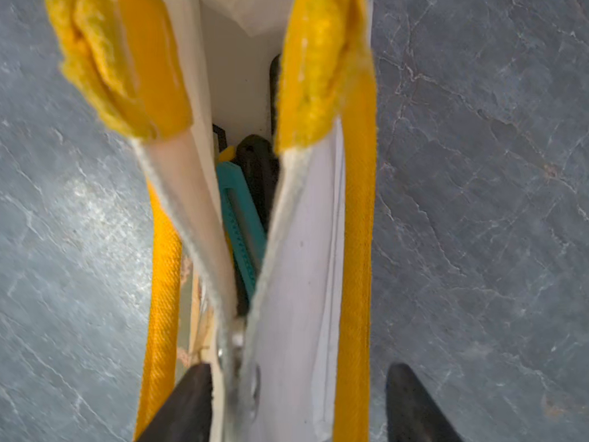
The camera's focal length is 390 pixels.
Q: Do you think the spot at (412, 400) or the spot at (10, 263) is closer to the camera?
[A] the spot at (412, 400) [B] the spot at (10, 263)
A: A
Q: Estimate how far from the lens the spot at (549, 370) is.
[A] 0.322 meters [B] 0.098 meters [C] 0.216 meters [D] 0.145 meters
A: A
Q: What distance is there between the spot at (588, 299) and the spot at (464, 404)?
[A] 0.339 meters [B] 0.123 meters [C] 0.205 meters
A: B
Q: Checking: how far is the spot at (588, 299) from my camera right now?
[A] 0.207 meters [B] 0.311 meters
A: B
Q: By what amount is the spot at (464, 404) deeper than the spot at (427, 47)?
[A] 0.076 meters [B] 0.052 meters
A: B
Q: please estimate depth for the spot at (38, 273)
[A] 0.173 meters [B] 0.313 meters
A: B
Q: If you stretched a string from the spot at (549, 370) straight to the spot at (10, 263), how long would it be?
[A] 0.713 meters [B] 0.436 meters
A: B
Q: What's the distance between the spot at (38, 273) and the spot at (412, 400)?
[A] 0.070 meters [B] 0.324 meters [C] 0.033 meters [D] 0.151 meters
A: B
